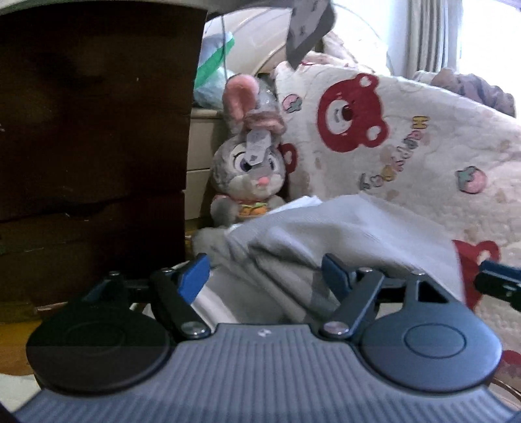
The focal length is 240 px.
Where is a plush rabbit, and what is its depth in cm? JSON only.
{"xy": [246, 184], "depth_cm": 54.6}
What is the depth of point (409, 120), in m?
0.478
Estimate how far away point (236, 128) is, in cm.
56.9
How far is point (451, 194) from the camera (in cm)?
40.3
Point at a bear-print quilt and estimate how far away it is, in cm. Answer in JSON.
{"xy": [416, 146], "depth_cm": 46.5}
